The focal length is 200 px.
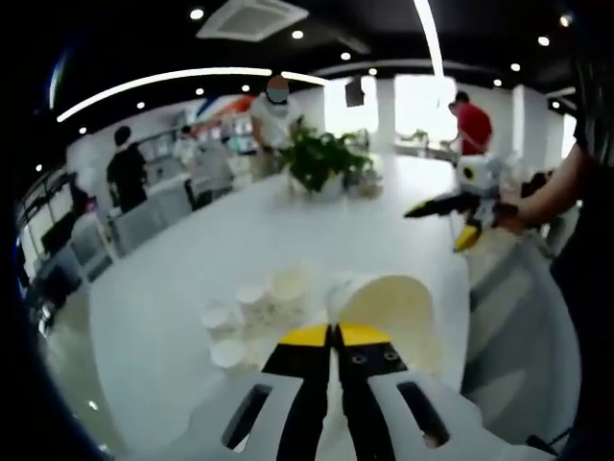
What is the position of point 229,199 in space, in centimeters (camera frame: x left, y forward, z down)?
(55.6, 106.2, -20.9)

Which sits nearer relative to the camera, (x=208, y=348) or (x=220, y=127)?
(x=208, y=348)

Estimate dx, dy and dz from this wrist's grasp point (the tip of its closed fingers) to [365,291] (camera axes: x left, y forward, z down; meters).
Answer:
(-0.025, -0.005, -0.017)

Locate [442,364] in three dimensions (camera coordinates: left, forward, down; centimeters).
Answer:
(-19.2, 25.0, 21.4)

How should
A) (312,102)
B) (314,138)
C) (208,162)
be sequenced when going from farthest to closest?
(312,102)
(208,162)
(314,138)

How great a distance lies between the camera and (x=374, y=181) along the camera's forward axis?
2.819ft

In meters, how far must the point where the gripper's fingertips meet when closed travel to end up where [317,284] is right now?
0.334

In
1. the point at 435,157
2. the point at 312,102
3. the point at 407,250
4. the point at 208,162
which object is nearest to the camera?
the point at 407,250

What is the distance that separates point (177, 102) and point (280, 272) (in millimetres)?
5377

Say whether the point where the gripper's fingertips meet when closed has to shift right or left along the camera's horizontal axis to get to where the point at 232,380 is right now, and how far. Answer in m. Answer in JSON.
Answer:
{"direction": "left", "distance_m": 0.134}

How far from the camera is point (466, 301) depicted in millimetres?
353

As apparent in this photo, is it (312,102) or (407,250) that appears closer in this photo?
(407,250)

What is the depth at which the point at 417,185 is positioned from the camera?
3.296ft

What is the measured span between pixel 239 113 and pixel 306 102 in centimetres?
196.2

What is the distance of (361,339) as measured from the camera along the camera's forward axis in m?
0.091

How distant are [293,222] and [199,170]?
226.6cm

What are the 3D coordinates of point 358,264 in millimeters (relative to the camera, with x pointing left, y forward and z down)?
(-78, 502, 71)

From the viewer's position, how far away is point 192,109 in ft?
11.302

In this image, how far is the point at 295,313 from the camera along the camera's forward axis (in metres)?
0.329

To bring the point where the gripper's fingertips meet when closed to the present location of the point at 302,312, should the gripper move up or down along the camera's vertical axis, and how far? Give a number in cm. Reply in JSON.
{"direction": "down", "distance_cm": 8.7}

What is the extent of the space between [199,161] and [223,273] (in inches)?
94.80

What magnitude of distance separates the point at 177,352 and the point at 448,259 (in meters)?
0.686

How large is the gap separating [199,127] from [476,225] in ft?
18.154

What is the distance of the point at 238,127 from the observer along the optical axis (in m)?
4.375

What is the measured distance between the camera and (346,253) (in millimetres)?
549

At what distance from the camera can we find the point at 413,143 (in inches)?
122.34

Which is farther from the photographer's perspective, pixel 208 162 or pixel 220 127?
pixel 220 127
